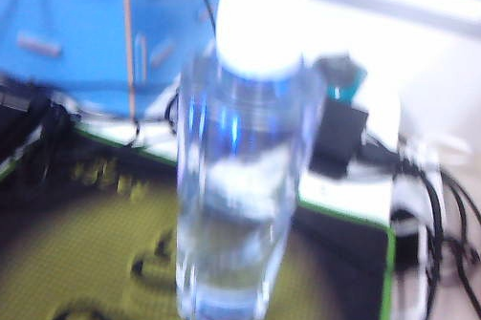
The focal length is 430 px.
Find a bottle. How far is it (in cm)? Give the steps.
Location: (240, 173)
Edge pixels: (178, 148), (298, 175)
Apparent size = √((298 - 178)² + (175 - 148)²) = 123 px
Actual size ≈ 5.1 cm
Depth = focal length × actual size / apparent size = 430 × 5.1 / 123 = 17.8 cm
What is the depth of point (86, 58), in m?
0.363
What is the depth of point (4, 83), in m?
0.377
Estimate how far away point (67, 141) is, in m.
0.356
